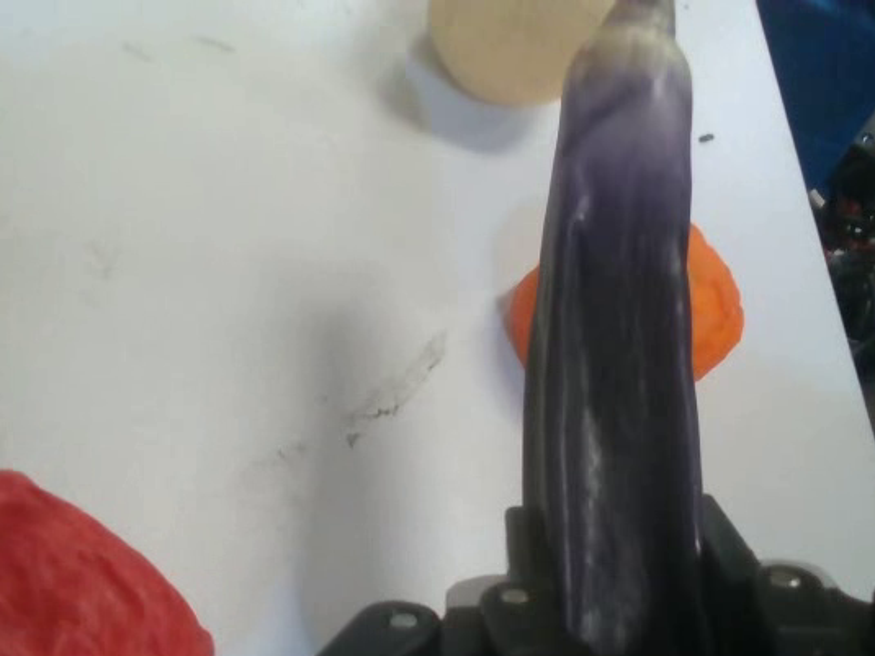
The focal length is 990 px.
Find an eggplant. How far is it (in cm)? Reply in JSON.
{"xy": [612, 450], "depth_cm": 16.7}
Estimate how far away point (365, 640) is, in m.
0.130
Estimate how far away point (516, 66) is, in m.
0.317
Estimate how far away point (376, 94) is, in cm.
33.4
